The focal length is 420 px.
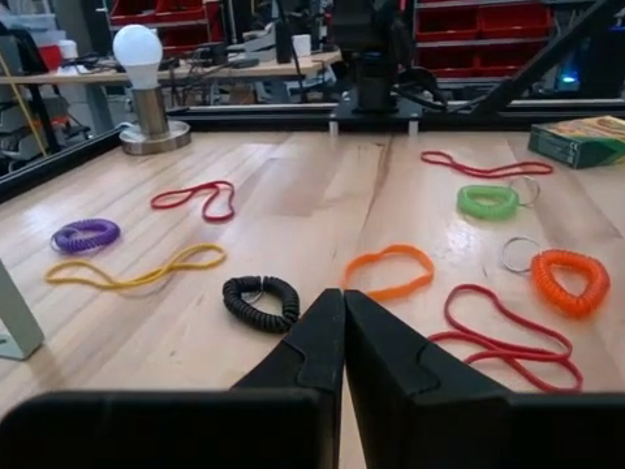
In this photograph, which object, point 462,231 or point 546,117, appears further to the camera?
point 546,117

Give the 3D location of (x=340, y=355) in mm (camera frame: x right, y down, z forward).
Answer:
(5, 21, 72)

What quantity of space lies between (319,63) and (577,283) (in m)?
1.719

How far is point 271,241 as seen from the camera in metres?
0.329

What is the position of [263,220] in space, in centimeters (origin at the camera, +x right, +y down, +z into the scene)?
(-4.2, -1.2, 36.3)

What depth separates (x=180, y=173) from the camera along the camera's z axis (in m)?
0.485

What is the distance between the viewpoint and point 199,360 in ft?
0.725

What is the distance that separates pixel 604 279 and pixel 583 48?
149.92 inches

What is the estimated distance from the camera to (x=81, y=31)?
15.476 feet

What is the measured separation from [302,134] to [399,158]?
172mm

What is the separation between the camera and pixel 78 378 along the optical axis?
0.214 m

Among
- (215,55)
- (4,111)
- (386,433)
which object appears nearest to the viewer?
(386,433)

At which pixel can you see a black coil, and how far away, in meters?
(261, 301), 0.262 meters

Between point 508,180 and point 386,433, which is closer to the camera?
point 386,433

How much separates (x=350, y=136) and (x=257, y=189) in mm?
200

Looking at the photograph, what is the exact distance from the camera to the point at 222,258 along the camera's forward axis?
30.9cm

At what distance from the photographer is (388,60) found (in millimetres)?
542

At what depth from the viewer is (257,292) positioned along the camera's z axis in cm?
26.9
